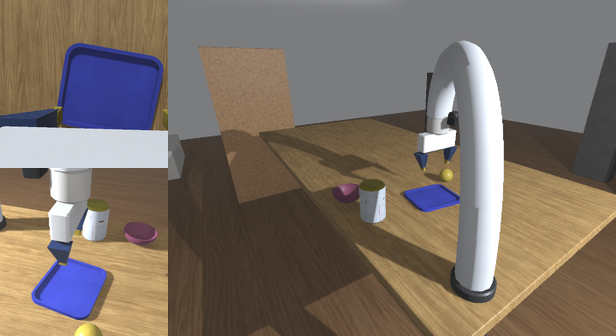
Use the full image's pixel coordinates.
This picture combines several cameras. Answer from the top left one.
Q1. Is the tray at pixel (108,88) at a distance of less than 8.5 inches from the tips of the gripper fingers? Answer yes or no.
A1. yes

